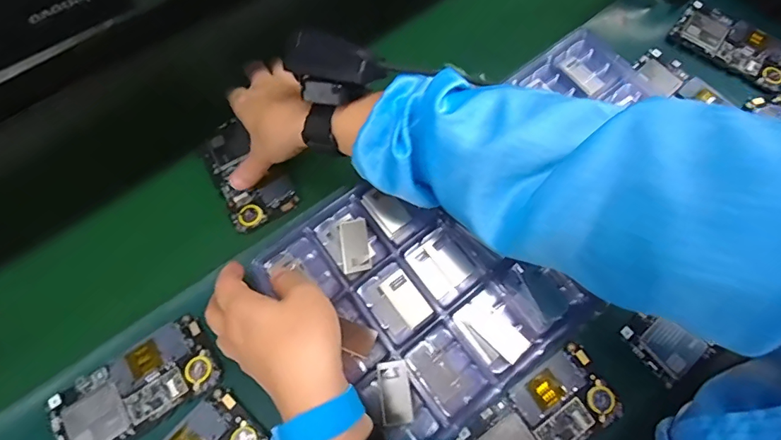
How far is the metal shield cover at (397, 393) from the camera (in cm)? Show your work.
Opposite edges: (391, 361), (398, 426)
Physical size ≈ 4.9 cm
Apparent size = √((398 − 391)² + (426 − 361)²) = 65 px
Focal length ≈ 460 px
Depth = focal length × physical size / apparent size = 460 × 4.9 / 65 = 34.7 cm
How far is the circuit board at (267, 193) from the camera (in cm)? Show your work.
Opposite edges: (223, 123), (271, 220)
Physical size ≈ 10.8 cm
Apparent size = √((271 − 223)² + (220 − 123)²) = 108 px
Depth = focal length × physical size / apparent size = 460 × 10.8 / 108 = 46.0 cm
